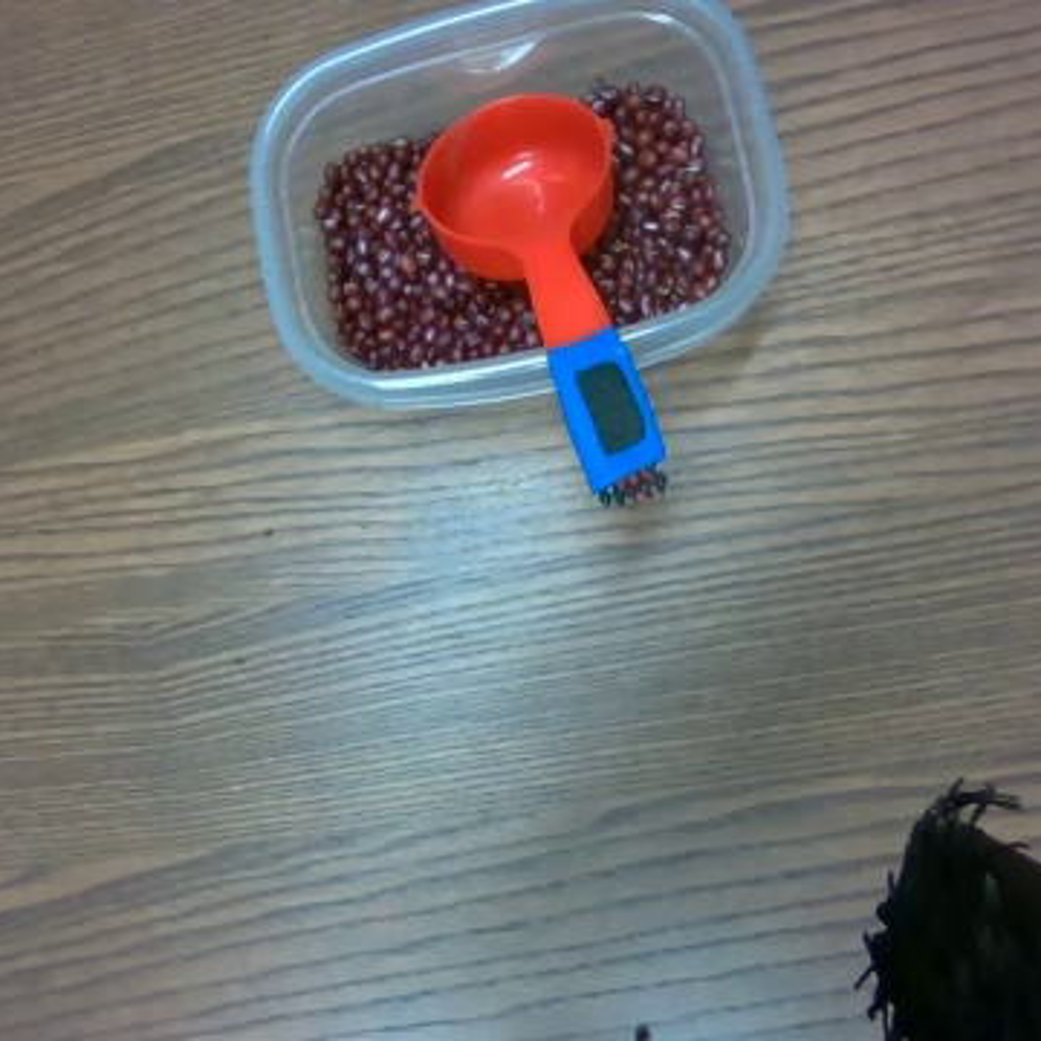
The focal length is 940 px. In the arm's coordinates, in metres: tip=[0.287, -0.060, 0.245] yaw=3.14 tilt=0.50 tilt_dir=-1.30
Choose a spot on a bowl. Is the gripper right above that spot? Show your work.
Bowl: at (412, 76)
Spot straight below the gripper: (549, 645)
Gap right in the image ≈ -0.041 m
Gap up in the image ≈ 0.187 m
Image right, in the arm's axes = (cos(yaw), sin(yaw)) = (cos(3.14), sin(3.14)) = (-1.000, 0.002)
Image up, in the arm's axes = (-sin(yaw), cos(yaw)) = (-0.002, -1.000)
Move = gap right × image right + gap up × image up = -0.041 × (-1.000, 0.002) + 0.187 × (-0.002, -1.000) = (0.041, -0.187) m
Goal = tip + move = (0.287, -0.060) + (0.041, -0.187) = (0.328, -0.247) m
Distance to move = √(0.041² + (-0.187)²) = 0.191 m
Lined up (within 0.02 m)? 0.191 ≥ 0.02, so no
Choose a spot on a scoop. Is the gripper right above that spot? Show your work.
Scoop: at (516, 183)
Spot straight below the gripper: (549, 645)
Gap right in the image ≈ -0.010 m
Gap up in the image ≈ 0.164 m
Image right, in the arm's axes = (cos(yaw), sin(yaw)) = (cos(3.14), sin(3.14)) = (-1.000, 0.002)
Image up, in the arm's axes = (-sin(yaw), cos(yaw)) = (-0.002, -1.000)
Move = gap right × image right + gap up × image up = -0.010 × (-1.000, 0.002) + 0.164 × (-0.002, -1.000) = (0.010, -0.164) m
Goal = tip + move = (0.287, -0.060) + (0.010, -0.164) = (0.297, -0.224) m
Distance to move = √(0.010² + (-0.164)²) = 0.164 m
Lined up (within 0.02 m)? 0.164 ≥ 0.02, so no
